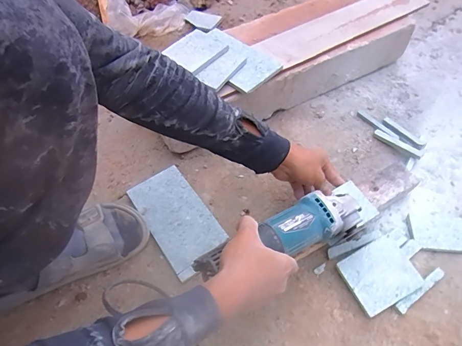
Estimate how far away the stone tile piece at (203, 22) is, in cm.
91.9
